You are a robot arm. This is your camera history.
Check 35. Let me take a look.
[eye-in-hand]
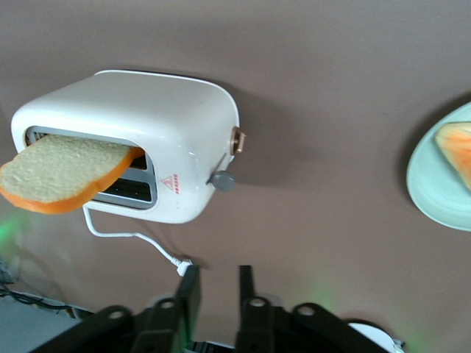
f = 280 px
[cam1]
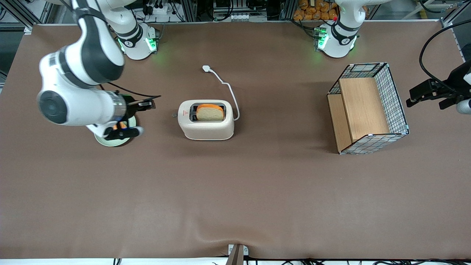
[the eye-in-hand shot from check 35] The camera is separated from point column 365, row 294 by 54.1 cm.
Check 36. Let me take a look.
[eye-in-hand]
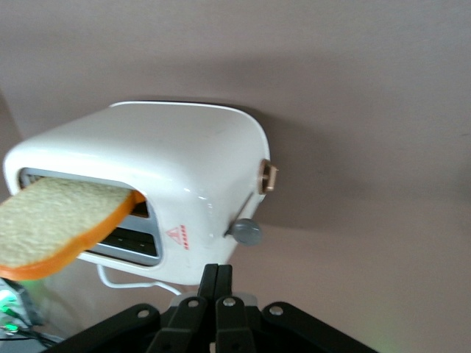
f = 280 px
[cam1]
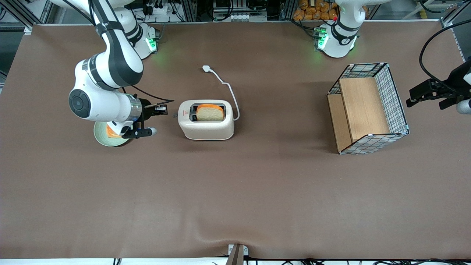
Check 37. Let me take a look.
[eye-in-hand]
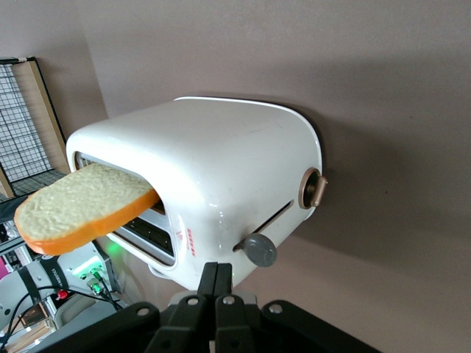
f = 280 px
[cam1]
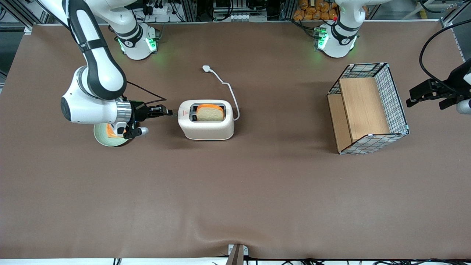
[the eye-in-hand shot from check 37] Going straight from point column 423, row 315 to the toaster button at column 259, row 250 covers 21.6 cm.
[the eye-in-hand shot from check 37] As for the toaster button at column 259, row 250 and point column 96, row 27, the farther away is point column 96, row 27.
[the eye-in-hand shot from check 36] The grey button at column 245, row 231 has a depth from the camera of 22.5 cm.
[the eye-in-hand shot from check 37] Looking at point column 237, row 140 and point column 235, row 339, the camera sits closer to point column 235, row 339.
